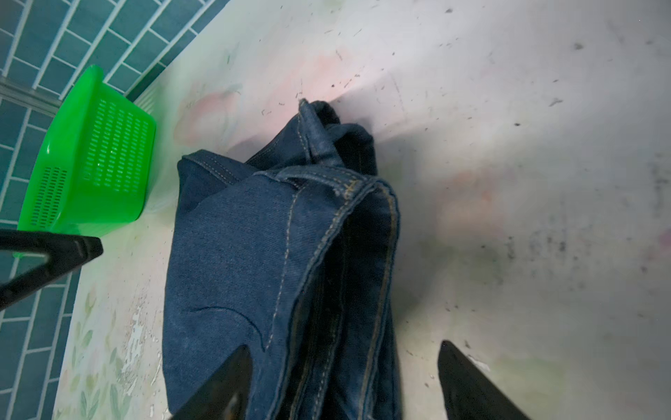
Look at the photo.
How far back from the lens is point <222, 195>?
1: 171 mm 2: 114 mm
1
Tell me how far into the scene point <411, 283> sits, measured from the camera.
1: 305 mm 2: 577 mm 3: 161 mm
3
how far away is point <435, 350> from the camera in this shot
1: 146 mm 2: 73 mm 3: 36 mm 4: 295 mm
1
Length of the straight line joining point <411, 283> and point <222, 195>?
1: 145 mm 2: 301 mm
1
How far is point <218, 352> from me, looking through this camera?
1: 89 mm 2: 184 mm
2
How far into the scene is point <301, 87>, counting from the camera?
1: 258 mm 2: 1104 mm 3: 2284 mm 4: 533 mm
1
I need to know which of point <515, 43> and point <60, 114> is farther from the camera.
1: point <515, 43> 2: point <60, 114>
2
Tell me how far it is between point <515, 43> and point <218, 352>.
1: 546 mm 2: 295 mm
2
